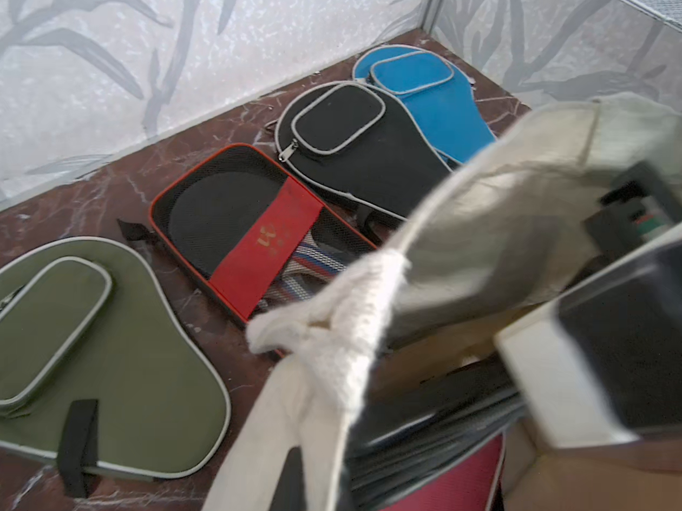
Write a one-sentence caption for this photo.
Several paddle-shaped cases lie on a dark reddish marbled surface beside an open cream fabric bag.
Give me the direct distance from the blue case seen at column 436, row 101 to the olive case seen at column 110, row 366. Use millimetres. Just the number.
556
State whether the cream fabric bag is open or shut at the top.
Open
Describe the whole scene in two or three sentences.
An olive case, a red-trimmed mesh case, a black case and a blue case lie on a dark reddish marbled surface. An open cream bag with a knotted strap fills much of the right side, with dark items inside it. Behind them are pale walls with a grey leafy pattern.
Could you figure out which of the black case seen at column 363, row 158 and the blue case seen at column 436, row 101 is farther away?
blue case
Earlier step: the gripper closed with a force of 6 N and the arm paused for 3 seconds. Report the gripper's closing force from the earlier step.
6 N
Is the distance from the camera to point column 660, row 241 greater than the distance to the olive case seen at column 110, row 366? Yes or no?
no
